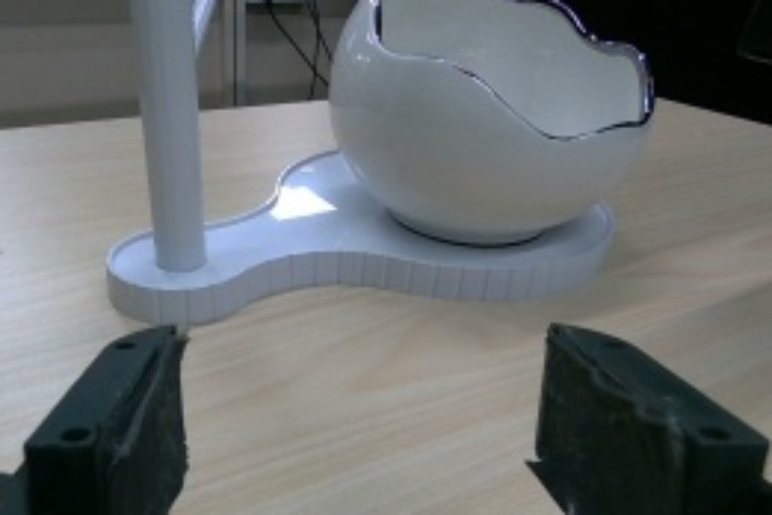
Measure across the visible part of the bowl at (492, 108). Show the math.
Real size ≈ 12.2 cm
Opposite edges: (337, 51), (623, 174)
Apparent size = √((623 − 337)² + (174 − 51)²) = 311 px
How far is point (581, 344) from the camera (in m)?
0.093
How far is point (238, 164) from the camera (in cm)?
39.9
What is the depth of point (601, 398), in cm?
8.4
